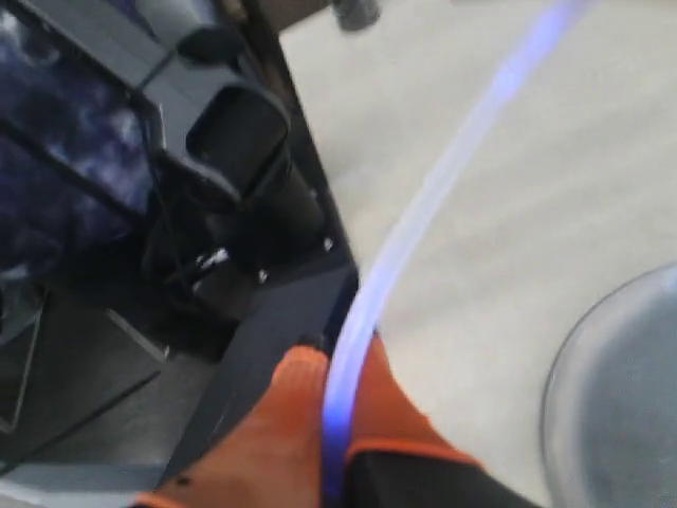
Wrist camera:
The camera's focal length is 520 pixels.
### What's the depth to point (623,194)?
Roughly 44.0 centimeters.

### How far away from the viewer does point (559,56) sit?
Roughly 57.4 centimeters.

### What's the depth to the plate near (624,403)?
Approximately 34.3 centimeters.

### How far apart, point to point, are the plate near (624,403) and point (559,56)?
~38.5 centimeters

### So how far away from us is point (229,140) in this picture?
The depth is 41.0 centimeters.

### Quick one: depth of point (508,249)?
45.1 centimeters from the camera.

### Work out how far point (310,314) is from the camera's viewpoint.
Estimated at 48.0 centimeters.

